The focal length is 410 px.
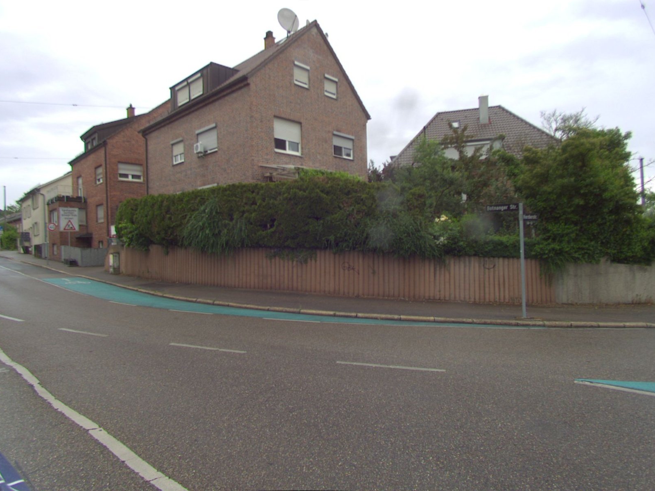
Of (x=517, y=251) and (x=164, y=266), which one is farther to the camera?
(x=164, y=266)

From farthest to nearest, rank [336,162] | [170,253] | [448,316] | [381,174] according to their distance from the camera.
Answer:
[381,174]
[336,162]
[170,253]
[448,316]

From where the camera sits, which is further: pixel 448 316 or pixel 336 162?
pixel 336 162

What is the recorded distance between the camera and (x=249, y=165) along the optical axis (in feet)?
58.9

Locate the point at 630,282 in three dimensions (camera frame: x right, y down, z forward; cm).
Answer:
(1113, 132, 1565)

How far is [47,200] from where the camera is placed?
3890 centimetres

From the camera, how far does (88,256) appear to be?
89.6 ft

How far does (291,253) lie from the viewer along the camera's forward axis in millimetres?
15077

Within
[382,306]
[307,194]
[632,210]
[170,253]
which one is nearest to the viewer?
[382,306]

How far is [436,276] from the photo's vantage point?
14.4m

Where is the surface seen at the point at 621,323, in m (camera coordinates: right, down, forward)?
(7.17, 1.86, 10.37)

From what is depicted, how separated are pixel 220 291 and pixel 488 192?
53.4 ft

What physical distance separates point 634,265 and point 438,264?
7629 millimetres

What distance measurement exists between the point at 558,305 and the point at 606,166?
16.1ft

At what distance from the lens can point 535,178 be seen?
1385cm

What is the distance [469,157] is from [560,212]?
585 inches

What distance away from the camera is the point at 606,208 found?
13987mm

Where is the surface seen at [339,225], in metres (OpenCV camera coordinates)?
(0.40, -0.68, 14.22)

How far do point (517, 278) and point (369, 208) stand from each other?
5.72 m

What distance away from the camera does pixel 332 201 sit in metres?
14.2

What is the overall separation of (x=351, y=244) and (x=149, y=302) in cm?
701

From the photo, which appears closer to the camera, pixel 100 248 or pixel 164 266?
pixel 164 266

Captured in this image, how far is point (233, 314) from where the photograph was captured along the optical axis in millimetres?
10896
